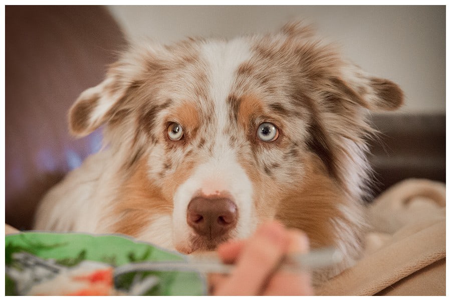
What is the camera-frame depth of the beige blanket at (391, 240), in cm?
67.4
